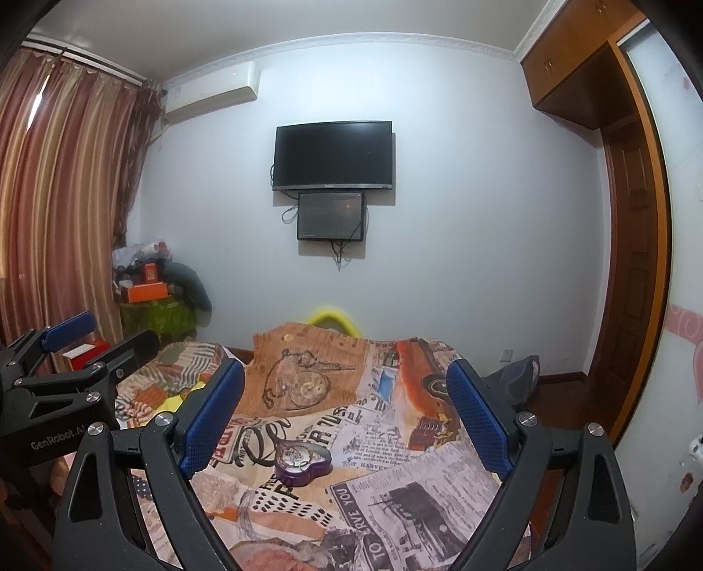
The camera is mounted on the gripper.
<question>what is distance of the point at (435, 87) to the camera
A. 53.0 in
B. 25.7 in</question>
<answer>A.</answer>
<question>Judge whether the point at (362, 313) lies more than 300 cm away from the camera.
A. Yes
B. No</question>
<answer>B.</answer>
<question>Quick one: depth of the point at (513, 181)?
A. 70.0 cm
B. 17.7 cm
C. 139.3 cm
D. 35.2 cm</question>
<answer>C.</answer>
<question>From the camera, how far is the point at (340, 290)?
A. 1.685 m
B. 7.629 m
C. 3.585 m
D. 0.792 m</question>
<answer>A.</answer>
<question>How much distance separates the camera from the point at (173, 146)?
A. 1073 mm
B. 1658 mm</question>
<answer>B.</answer>
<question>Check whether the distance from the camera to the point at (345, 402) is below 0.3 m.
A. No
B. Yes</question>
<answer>A.</answer>
